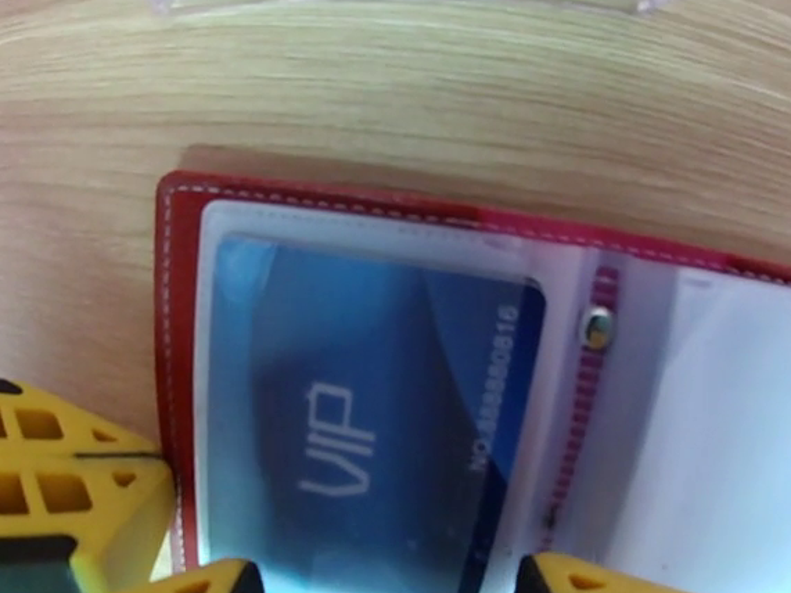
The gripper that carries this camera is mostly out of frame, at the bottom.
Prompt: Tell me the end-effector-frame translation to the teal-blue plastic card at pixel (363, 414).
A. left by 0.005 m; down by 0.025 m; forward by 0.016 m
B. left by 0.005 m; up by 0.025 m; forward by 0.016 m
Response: B

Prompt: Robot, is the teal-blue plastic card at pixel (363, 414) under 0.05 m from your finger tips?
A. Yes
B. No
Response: A

